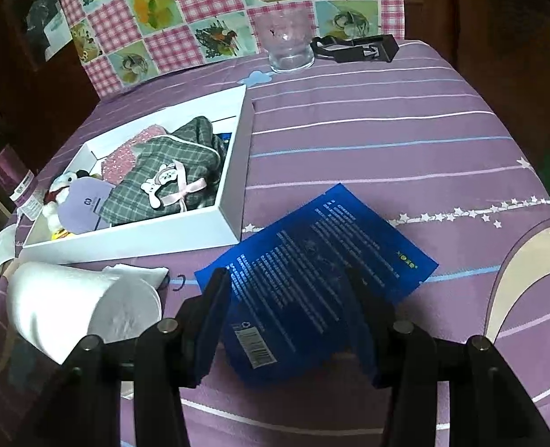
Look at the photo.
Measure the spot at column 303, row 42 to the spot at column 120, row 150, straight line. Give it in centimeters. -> 29.7 cm
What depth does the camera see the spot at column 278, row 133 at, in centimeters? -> 26.9 cm
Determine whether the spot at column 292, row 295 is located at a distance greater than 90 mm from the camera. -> yes
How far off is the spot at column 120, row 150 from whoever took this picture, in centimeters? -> 29.6 cm
